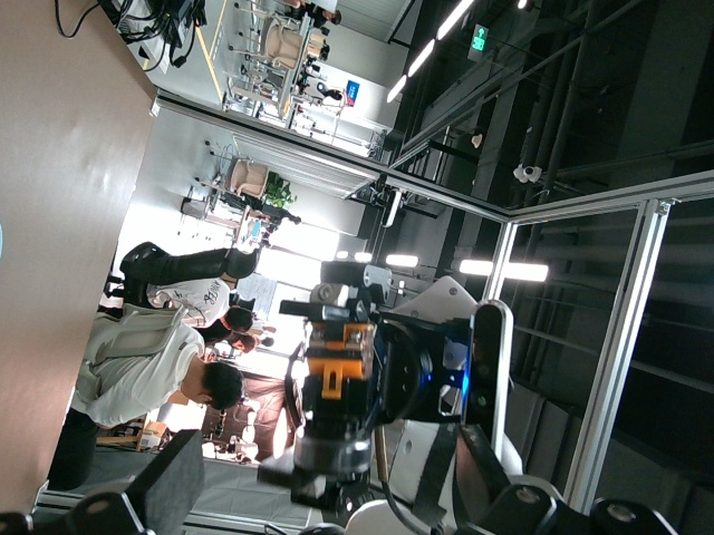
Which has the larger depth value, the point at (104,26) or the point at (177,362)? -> point at (177,362)
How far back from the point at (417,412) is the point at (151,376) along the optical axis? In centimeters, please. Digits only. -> 160.5
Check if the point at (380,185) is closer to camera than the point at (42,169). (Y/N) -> N.
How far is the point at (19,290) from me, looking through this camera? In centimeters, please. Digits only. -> 76.5
